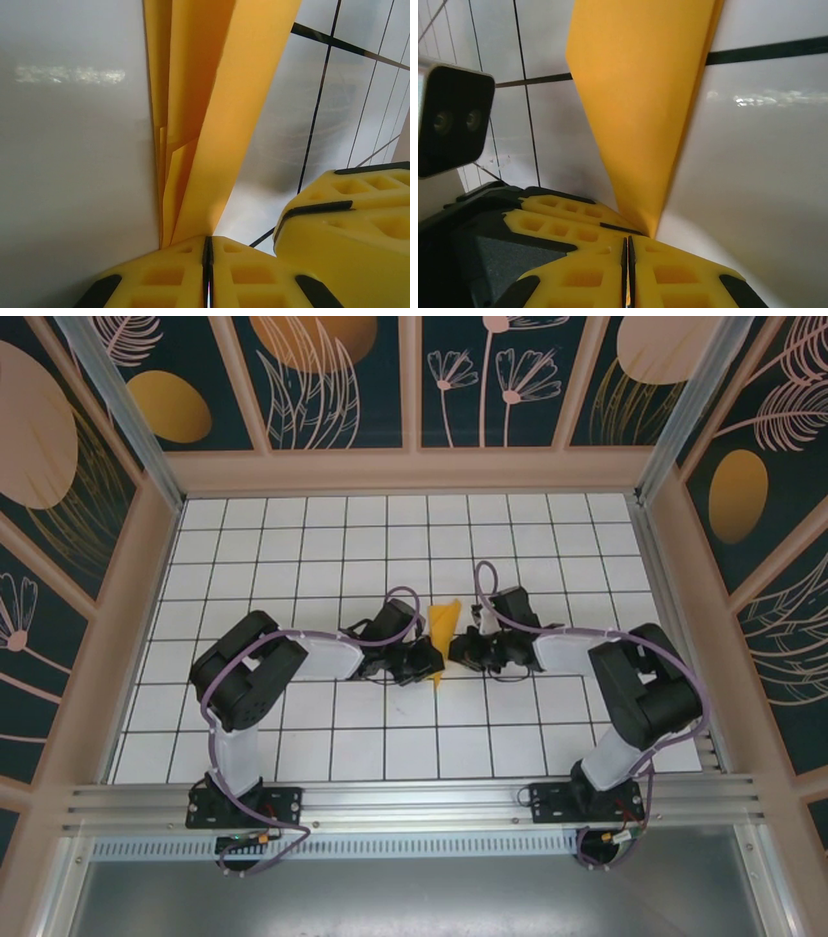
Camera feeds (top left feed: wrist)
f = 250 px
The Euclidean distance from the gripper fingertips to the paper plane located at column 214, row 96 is 6 cm.
